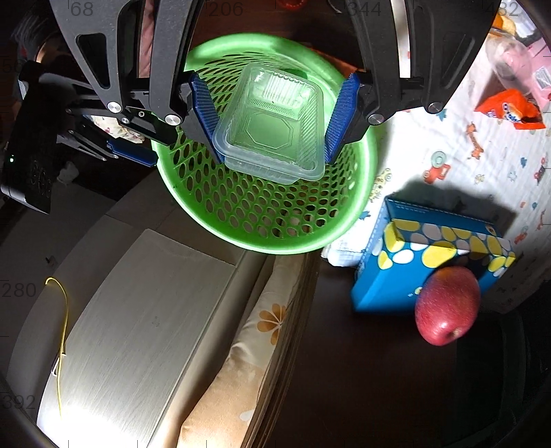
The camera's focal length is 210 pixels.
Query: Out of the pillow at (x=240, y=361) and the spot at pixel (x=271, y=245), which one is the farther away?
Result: The pillow at (x=240, y=361).
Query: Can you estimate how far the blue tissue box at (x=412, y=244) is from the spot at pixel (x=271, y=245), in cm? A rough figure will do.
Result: Approx. 18cm.
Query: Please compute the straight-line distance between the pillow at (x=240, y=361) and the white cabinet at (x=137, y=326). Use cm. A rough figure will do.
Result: Approx. 29cm.
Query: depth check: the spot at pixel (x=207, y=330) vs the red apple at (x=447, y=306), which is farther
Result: The spot at pixel (x=207, y=330).
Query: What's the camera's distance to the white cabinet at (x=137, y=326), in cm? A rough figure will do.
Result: Approx. 40cm.
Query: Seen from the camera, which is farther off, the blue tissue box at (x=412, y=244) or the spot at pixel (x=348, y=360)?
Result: The spot at pixel (x=348, y=360).
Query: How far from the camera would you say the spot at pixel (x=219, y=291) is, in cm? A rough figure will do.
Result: Approx. 53cm.
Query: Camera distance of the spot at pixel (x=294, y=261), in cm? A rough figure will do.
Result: Approx. 74cm.
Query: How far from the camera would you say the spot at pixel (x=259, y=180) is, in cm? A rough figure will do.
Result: Approx. 39cm.
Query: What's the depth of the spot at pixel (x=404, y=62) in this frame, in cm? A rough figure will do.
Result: Approx. 14cm.
